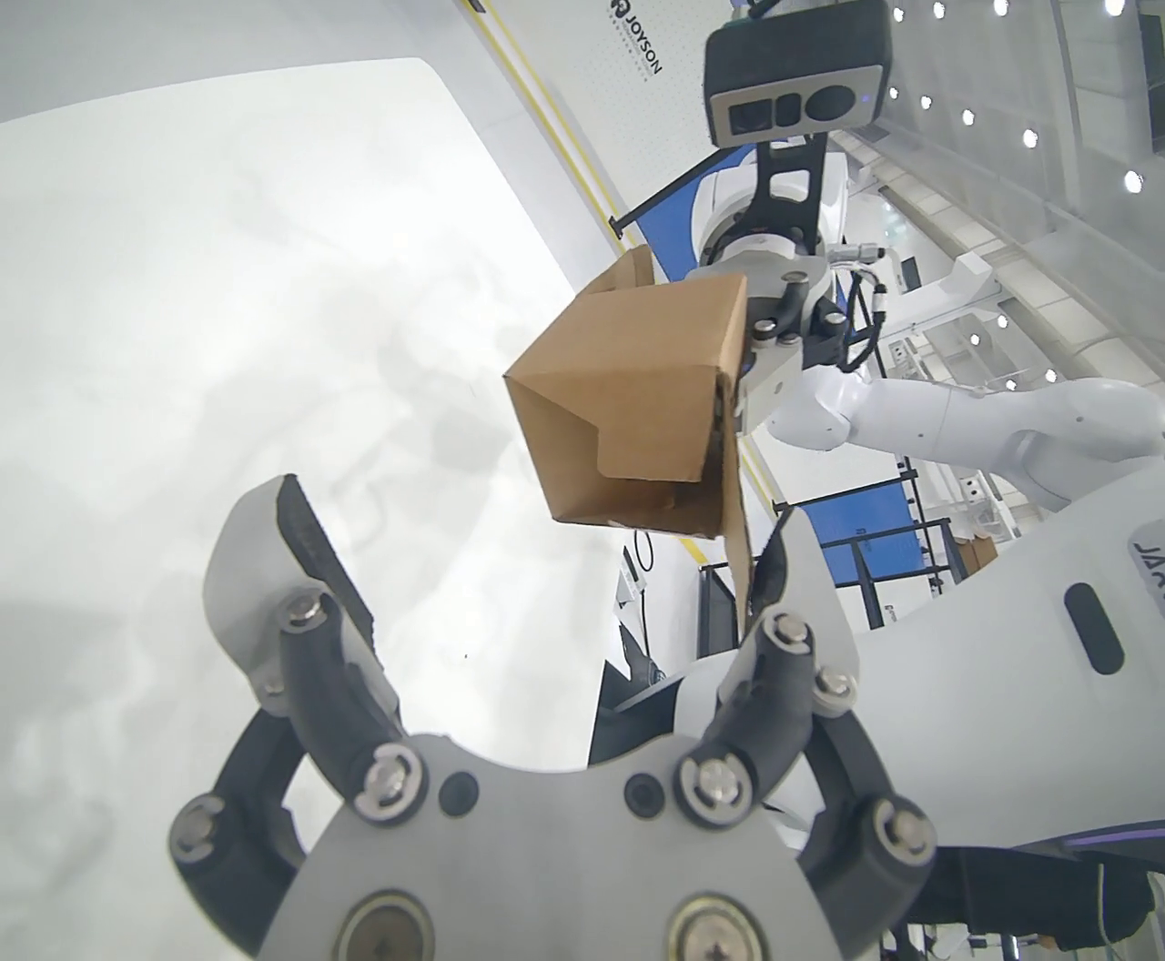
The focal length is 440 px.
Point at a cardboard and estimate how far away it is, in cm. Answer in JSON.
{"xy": [624, 391], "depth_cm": 15.2}
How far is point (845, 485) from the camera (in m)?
3.537
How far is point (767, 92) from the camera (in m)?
0.155
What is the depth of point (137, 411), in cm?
20.8
